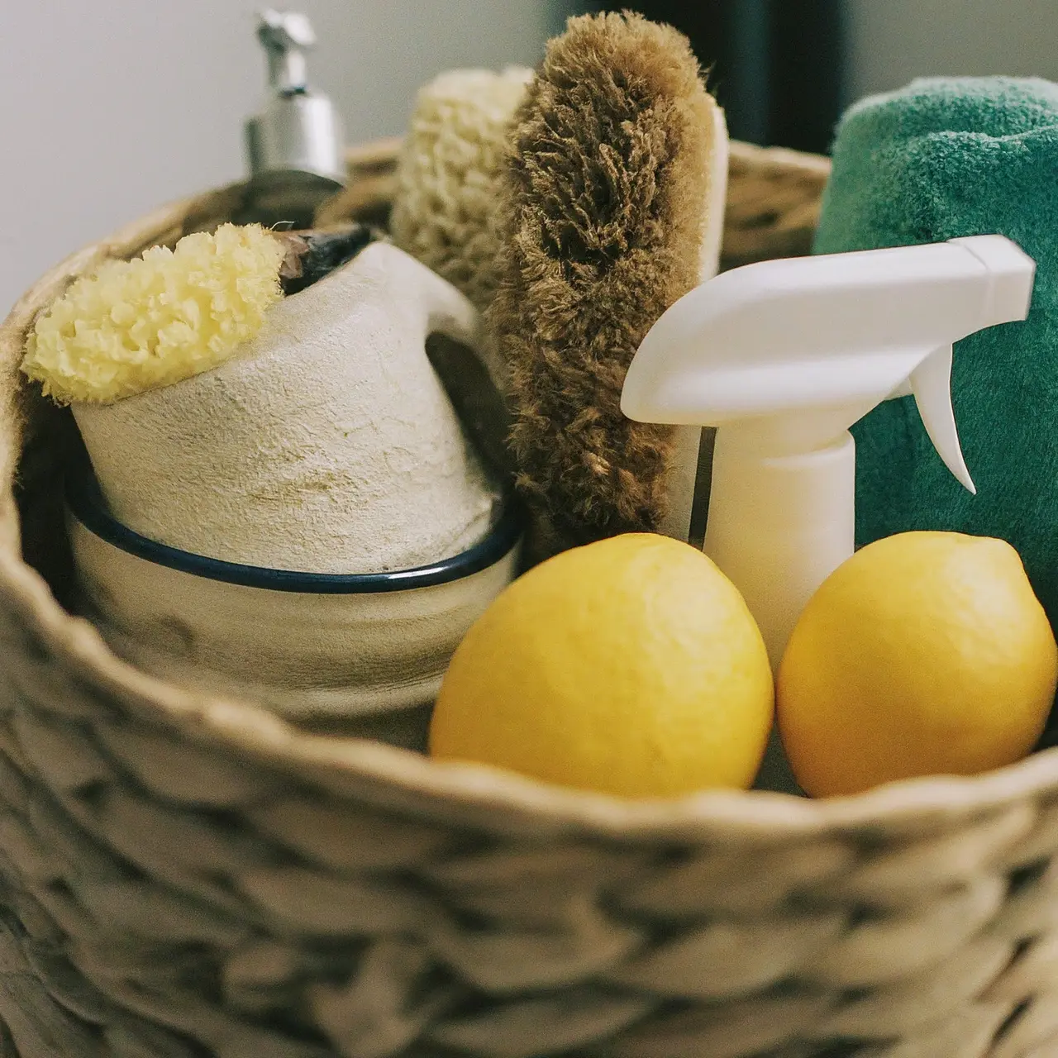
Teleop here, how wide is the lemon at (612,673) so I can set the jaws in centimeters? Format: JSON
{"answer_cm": 6.8}
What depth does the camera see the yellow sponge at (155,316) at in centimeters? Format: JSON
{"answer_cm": 35.6}
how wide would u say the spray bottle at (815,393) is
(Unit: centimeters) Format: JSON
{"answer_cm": 10.1}
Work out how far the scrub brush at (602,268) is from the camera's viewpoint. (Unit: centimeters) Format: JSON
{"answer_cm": 39.7}
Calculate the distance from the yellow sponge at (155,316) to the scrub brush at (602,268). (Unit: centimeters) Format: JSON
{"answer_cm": 11.4}
